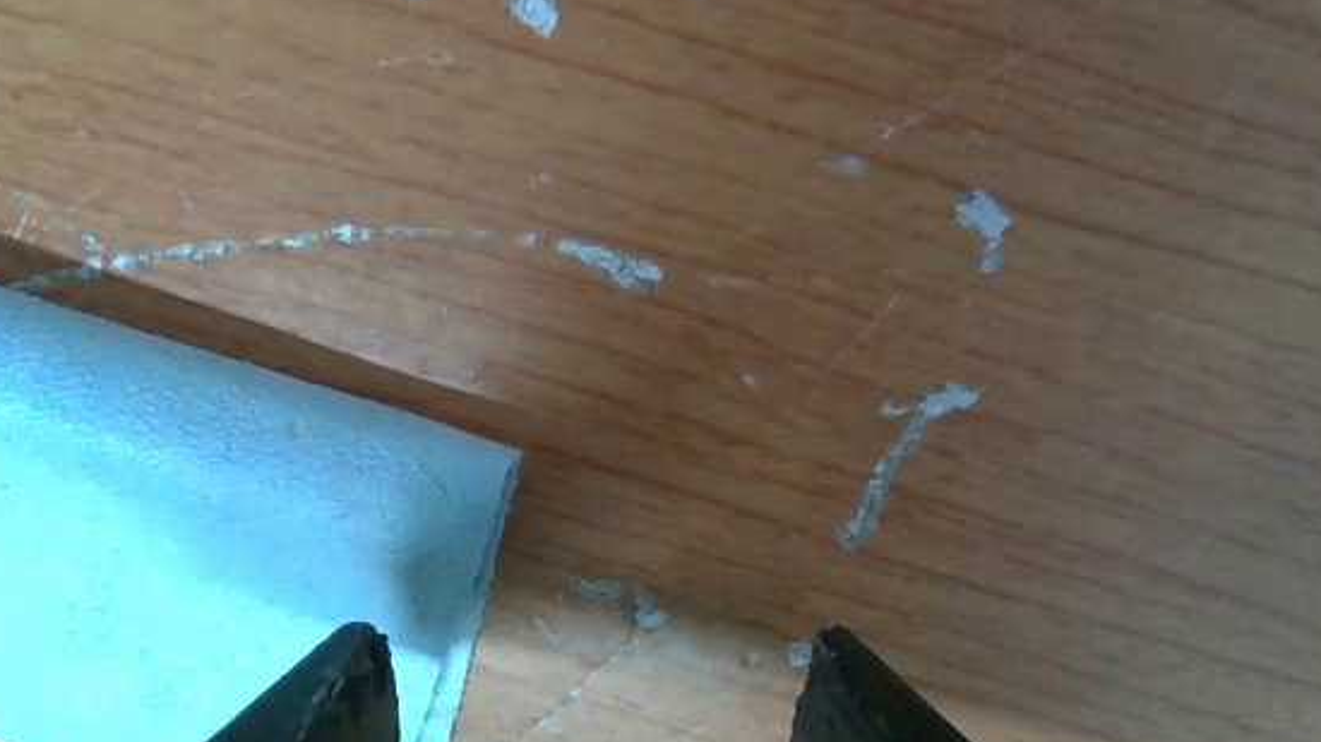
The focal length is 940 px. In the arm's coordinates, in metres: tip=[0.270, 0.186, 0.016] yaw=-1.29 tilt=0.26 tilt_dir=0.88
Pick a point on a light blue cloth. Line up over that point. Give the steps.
Light blue cloth: at (87, 524)
Spot straight below the gripper: (606, 618)
Error right in the image ≈ -0.061 m
Error up in the image ≈ 0.008 m
Image right, in the arm's axes = (cos(yaw), sin(yaw)) = (cos(-1.29), sin(-1.29)) = (0.277, -0.961)
Image up, in the arm's axes = (-sin(yaw), cos(yaw)) = (0.961, 0.277)
Move = error right · image right + error up · image up = -0.061 · (0.277, -0.961) + 0.008 · (0.961, 0.277) = (-0.009, 0.061) m
Target = tip + move = (0.270, 0.186) + (-0.009, 0.061) = (0.261, 0.247) m
Distance to move = √((-0.009)² + 0.061²) = 0.062 m
Lined up before moving (within 0.02 m)? 0.062 ≥ 0.02, so no
